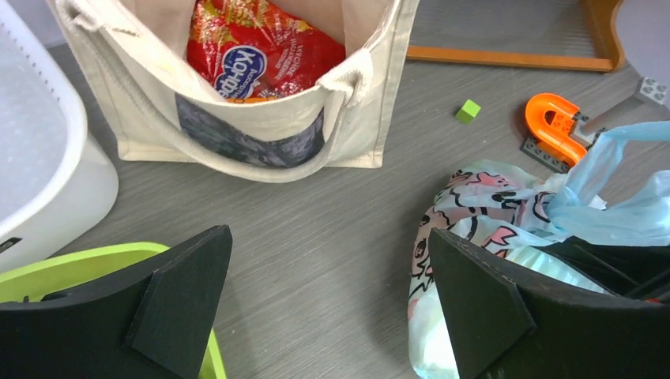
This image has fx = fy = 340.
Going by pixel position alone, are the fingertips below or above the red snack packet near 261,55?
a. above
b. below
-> b. below
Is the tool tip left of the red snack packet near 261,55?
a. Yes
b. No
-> b. No
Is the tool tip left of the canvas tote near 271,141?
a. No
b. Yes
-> a. No
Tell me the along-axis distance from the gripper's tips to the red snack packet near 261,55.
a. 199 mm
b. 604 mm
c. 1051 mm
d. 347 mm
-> d. 347 mm
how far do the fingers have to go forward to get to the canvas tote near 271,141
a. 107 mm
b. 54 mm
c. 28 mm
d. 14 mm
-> a. 107 mm
